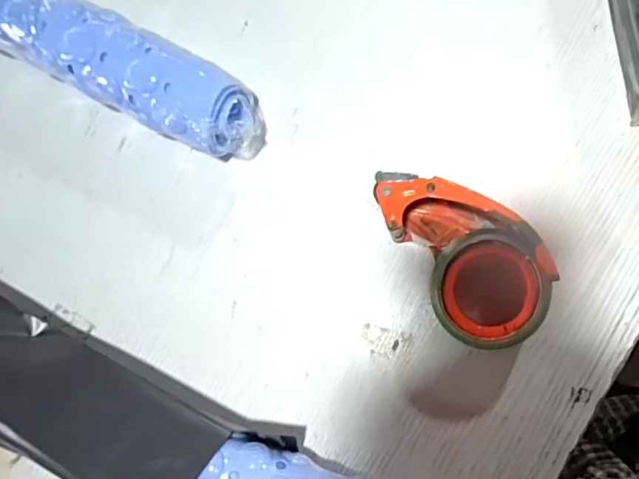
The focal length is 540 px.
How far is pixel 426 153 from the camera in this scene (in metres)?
0.46

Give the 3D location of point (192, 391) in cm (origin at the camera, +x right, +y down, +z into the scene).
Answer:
(-10.9, 13.5, 48.1)

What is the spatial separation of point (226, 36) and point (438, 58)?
0.19 meters

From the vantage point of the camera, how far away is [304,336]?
0.47 meters

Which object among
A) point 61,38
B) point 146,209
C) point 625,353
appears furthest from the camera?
point 146,209

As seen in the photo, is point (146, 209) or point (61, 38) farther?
point (146, 209)

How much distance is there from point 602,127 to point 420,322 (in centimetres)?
22.0

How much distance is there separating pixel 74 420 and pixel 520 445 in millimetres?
349

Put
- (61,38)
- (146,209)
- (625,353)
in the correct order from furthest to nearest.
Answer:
(146,209) > (61,38) > (625,353)

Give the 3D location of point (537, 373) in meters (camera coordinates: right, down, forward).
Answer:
(0.180, 0.111, 0.416)

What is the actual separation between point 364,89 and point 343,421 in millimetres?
289

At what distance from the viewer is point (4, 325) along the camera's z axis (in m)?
0.48

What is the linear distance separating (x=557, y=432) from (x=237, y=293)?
29.9 cm

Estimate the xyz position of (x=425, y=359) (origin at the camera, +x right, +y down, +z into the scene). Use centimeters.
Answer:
(9.0, 10.2, 44.1)

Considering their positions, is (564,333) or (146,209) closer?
(564,333)

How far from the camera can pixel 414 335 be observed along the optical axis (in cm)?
44.6

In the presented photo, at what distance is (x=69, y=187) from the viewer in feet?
1.76

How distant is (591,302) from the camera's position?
0.41 metres

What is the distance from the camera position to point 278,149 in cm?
49.2

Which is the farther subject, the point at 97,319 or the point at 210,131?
the point at 97,319

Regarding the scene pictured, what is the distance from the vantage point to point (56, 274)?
1.763 ft

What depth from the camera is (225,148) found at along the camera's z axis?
0.45 meters

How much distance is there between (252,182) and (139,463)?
0.24 meters
